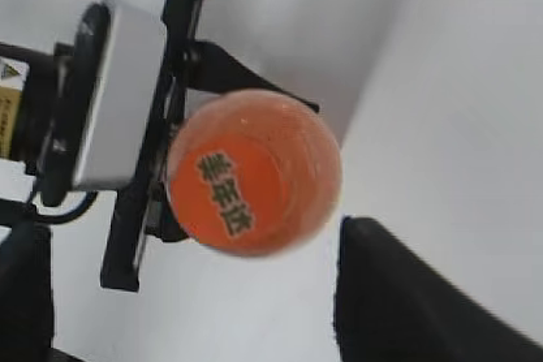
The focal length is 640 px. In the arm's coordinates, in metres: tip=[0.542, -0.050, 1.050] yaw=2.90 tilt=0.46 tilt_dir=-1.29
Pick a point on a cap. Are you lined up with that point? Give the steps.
Cap: at (240, 181)
Where the gripper would land: (231, 232)
Error right in the picture ≈ 0.002 m
Error up in the picture ≈ 0.013 m
Picture right, in the arm's axes = (cos(yaw), sin(yaw)) = (cos(2.90), sin(2.90)) = (-0.971, 0.239)
Picture up, in the arm's axes = (-sin(yaw), cos(yaw)) = (-0.239, -0.971)
Move = error right × picture right + error up × picture up = 0.002 × (-0.971, 0.239) + 0.013 × (-0.239, -0.971) = (-0.005, -0.012) m
New position = tip + move = (0.542, -0.050) + (-0.005, -0.012) = (0.537, -0.062) m
Length of the move = √((-0.005)² + (-0.012)²) = 0.013 m
Lined up (within 0.02 m)? 0.013 < 0.02, so yes
